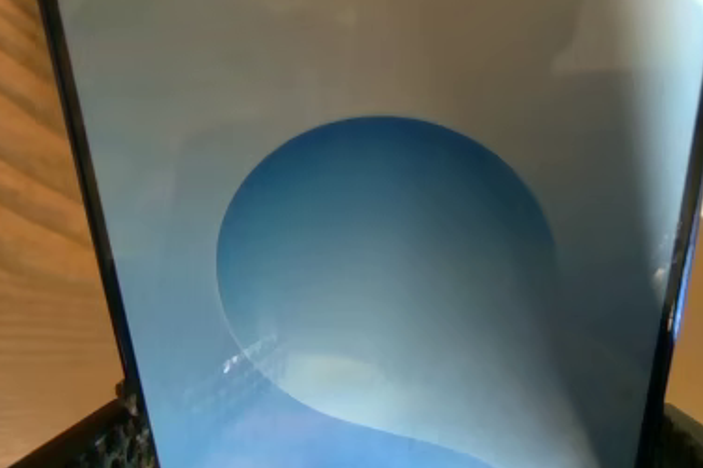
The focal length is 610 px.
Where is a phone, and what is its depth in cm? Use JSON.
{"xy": [390, 75], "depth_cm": 7.1}
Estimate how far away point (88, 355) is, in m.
0.285
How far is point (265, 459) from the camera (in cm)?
9.0
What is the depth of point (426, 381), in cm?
8.5
